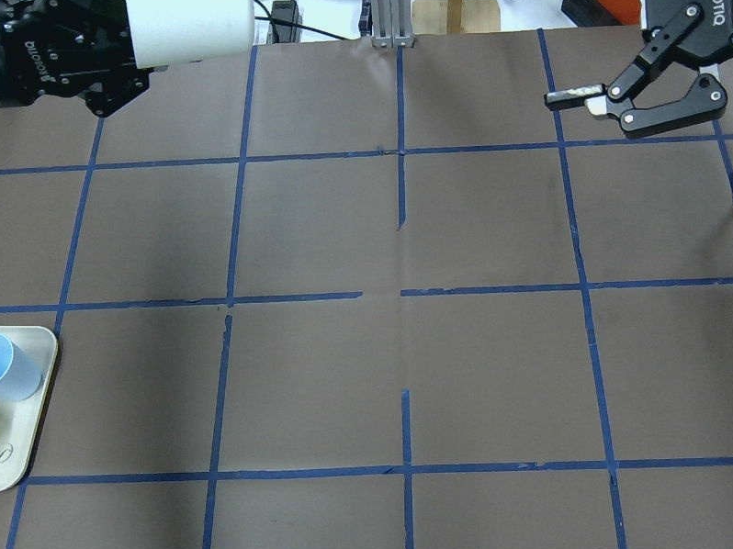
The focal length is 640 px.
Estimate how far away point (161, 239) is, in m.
0.94
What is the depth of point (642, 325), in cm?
84.2
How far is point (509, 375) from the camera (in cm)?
82.8
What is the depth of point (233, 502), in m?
0.78
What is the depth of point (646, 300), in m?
0.86
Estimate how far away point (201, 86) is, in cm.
105.0
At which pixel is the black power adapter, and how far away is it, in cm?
(580, 6), 115.3 cm
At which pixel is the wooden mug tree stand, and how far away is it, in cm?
(456, 14), 116.9 cm
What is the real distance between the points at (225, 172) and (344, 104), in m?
0.22
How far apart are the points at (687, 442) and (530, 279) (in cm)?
28.1
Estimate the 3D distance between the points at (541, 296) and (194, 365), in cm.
47.5
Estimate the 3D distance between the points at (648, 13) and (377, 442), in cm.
56.3
